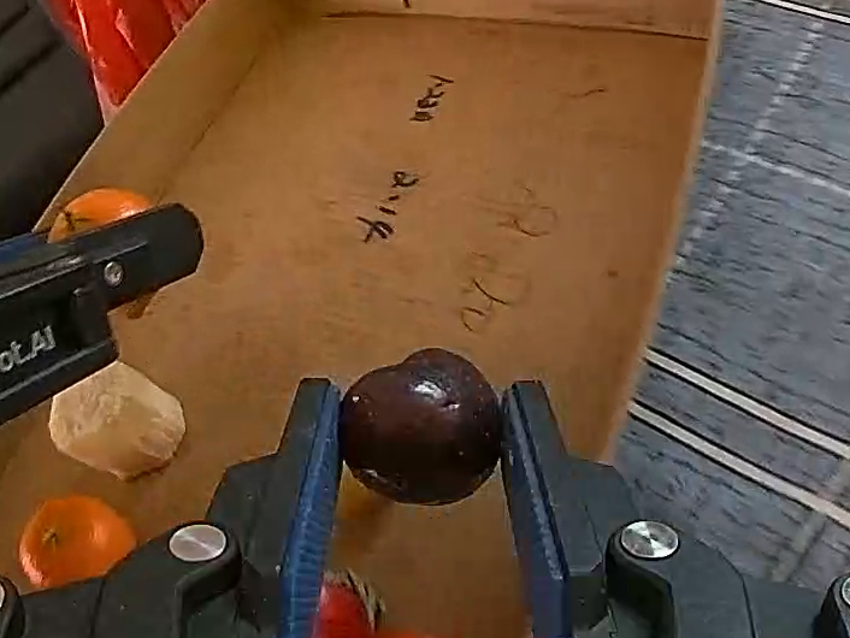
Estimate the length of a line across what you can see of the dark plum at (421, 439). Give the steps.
Actual span ≈ 2.5 cm
Edges: (421, 350), (421, 506)
Span in the image = 506 − 350 = 156 px
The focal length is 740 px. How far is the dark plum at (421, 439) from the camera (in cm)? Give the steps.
Distance = focal length × actual span / span in the image = 740 × 2.5 / 156 = 11.9 cm
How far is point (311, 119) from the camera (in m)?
0.278
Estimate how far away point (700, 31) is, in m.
0.232
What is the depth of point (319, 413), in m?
0.109
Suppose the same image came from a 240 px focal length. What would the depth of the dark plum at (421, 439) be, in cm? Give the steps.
Distance = focal length × actual span / span in the image = 240 × 2.5 / 156 = 3.8 cm
